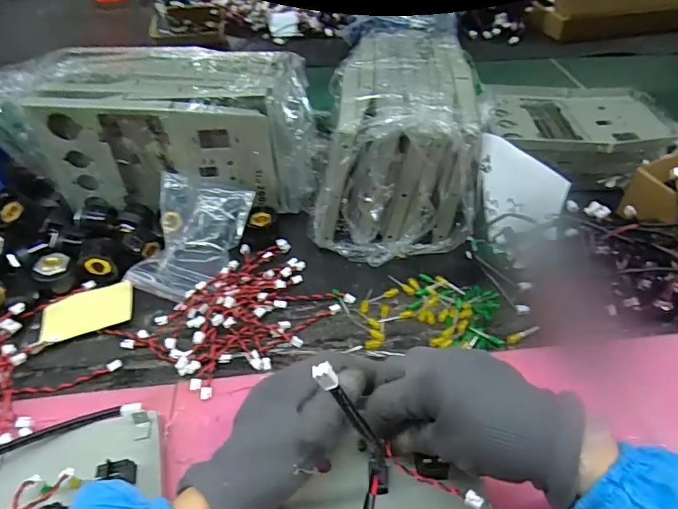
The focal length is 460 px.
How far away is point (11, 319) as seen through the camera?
44.4cm

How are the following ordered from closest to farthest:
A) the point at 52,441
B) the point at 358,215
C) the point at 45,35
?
the point at 52,441, the point at 358,215, the point at 45,35

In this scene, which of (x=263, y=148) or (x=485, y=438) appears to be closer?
(x=485, y=438)

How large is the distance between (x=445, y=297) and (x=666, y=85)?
911mm

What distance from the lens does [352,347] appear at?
0.428m

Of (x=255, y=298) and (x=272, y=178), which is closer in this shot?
(x=255, y=298)

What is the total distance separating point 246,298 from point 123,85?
10.15 inches

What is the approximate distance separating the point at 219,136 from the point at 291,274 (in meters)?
0.161

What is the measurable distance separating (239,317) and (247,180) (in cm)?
16.2

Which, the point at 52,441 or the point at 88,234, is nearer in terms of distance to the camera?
the point at 52,441

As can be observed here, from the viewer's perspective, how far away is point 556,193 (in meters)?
0.540

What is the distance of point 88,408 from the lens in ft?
1.257

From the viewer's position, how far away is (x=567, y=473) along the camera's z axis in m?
0.240

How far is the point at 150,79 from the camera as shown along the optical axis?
499 millimetres

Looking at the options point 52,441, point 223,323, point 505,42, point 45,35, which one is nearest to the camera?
point 52,441

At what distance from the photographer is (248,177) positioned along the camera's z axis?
51.6cm

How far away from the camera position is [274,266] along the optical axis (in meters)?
0.496

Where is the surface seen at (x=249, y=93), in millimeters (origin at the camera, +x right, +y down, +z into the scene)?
(-88, -159, 458)

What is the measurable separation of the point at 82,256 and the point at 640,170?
24.05 inches

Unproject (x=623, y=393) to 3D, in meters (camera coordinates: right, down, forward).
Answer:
(0.252, 0.122, 0.396)

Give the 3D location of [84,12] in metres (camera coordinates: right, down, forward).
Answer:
(-0.617, -0.588, 1.143)

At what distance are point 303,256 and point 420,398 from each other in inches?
10.57

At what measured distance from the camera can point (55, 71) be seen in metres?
0.500
